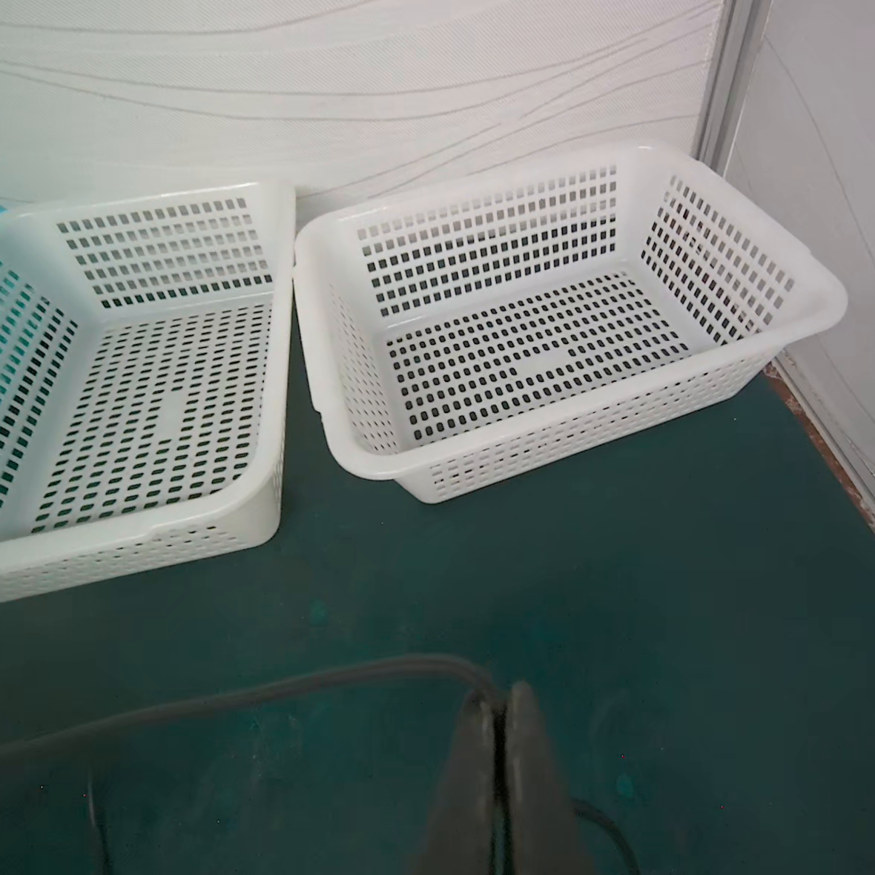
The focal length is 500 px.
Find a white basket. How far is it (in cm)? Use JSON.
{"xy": [532, 307], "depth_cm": 48.6}
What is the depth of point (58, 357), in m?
0.449
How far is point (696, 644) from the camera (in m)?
0.305
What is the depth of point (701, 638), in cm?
30.6
